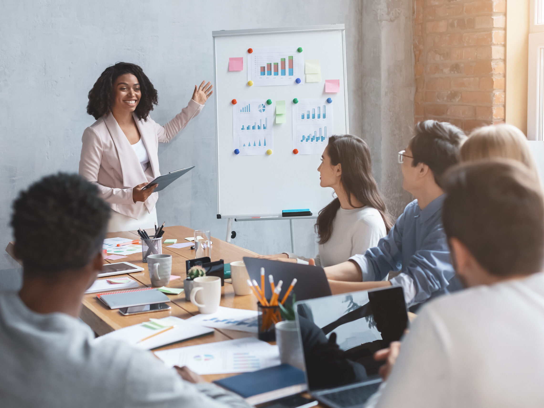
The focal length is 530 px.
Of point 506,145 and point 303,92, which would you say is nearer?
point 506,145

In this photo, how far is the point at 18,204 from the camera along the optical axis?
0.76 m

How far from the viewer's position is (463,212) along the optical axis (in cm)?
76

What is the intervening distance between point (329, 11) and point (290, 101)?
1028mm

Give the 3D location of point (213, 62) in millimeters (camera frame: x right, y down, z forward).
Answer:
(-395, -949, 3559)

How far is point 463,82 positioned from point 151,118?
1.97m

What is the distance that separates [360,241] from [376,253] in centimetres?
15

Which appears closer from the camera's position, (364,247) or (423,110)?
(364,247)

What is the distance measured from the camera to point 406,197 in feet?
12.6

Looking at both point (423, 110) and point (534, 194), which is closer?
point (534, 194)

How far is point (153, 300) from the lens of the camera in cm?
162

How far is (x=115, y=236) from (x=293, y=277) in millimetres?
1541

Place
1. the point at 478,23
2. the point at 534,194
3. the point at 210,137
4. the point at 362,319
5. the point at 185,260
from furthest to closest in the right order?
the point at 210,137
the point at 478,23
the point at 185,260
the point at 362,319
the point at 534,194

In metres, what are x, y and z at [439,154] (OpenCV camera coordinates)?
(0.54, -0.16, 1.74)

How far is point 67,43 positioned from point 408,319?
2879mm

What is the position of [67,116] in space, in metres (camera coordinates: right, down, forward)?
(-1.28, -0.55, 3.31)

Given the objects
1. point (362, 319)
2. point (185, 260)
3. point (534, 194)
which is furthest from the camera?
point (185, 260)

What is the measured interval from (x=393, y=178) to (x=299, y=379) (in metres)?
2.89

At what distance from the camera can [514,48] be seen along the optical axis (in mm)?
3093

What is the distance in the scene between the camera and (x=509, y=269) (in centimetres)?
75

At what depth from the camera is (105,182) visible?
10.1ft

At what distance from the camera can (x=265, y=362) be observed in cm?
120

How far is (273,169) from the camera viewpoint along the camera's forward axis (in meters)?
3.22
